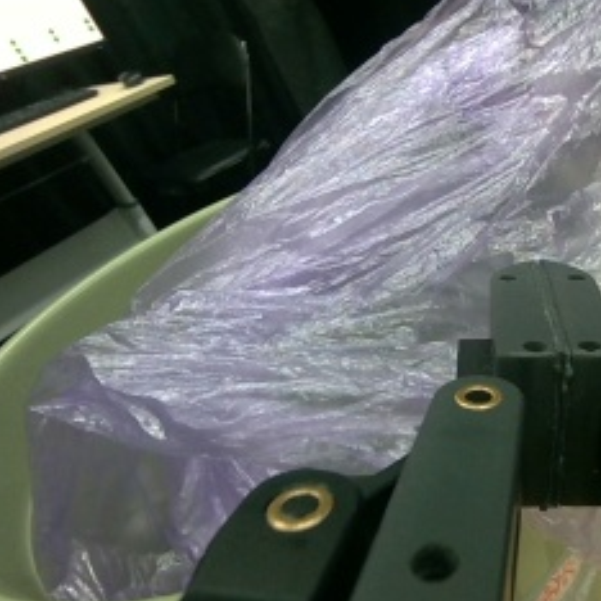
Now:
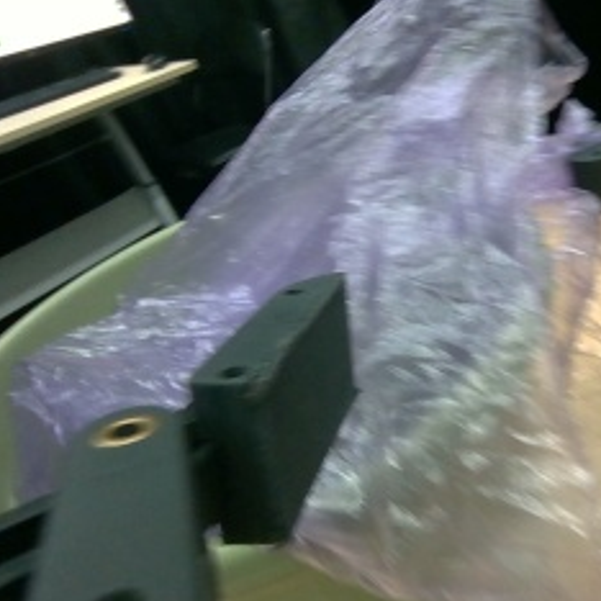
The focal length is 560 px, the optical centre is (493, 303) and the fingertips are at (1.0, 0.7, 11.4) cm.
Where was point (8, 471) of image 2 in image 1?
[23, 512]
